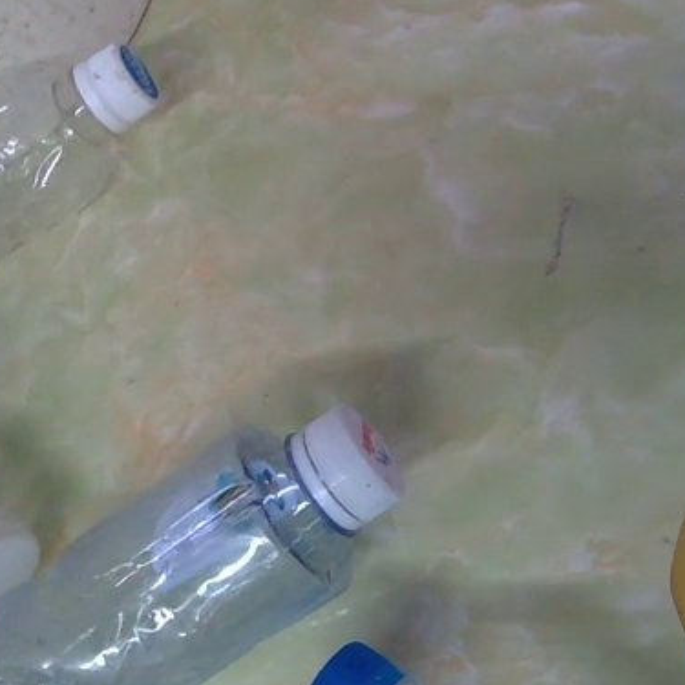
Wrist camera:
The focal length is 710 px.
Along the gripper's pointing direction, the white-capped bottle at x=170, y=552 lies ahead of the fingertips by 7.4 centimetres.
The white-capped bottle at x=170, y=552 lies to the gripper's left.
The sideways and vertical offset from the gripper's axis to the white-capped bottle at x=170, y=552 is 3.8 centimetres left and 7.6 centimetres down.
